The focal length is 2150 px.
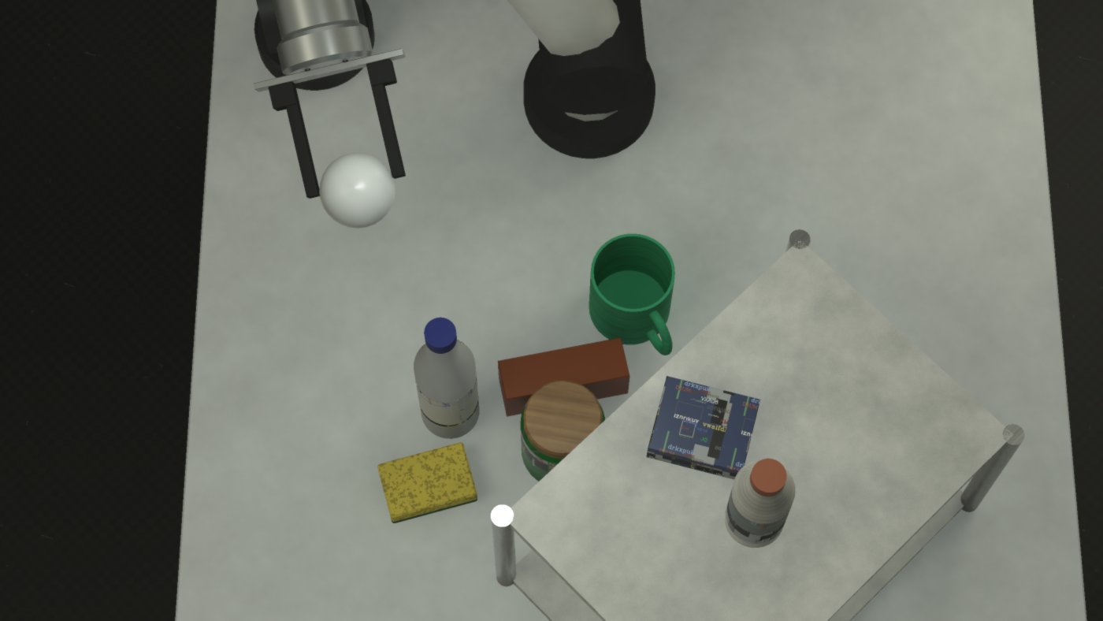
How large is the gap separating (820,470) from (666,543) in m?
0.16

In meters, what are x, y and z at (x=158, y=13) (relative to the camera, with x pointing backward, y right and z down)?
(-3.188, -0.581, -0.440)

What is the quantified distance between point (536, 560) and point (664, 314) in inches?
11.19

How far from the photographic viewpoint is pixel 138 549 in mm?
2895

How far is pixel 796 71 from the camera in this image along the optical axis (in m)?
2.35

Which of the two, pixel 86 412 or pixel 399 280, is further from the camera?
pixel 86 412

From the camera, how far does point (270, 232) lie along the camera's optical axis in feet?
7.50

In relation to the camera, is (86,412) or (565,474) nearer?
(565,474)

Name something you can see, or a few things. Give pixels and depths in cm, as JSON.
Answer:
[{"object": "ball", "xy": [357, 190], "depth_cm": 187.2}, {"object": "bottle", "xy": [446, 381], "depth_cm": 205.9}]

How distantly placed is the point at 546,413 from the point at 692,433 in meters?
0.20

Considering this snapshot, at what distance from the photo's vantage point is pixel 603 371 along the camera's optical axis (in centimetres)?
217.1

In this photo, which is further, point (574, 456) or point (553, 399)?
point (553, 399)

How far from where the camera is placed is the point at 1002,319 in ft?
7.39

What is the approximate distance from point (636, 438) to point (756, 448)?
0.11m

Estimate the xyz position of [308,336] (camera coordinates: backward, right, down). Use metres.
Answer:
(-2.243, -0.253, 0.027)

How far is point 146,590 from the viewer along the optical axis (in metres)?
2.88

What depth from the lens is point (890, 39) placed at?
2.37 meters

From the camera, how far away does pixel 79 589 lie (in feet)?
9.43
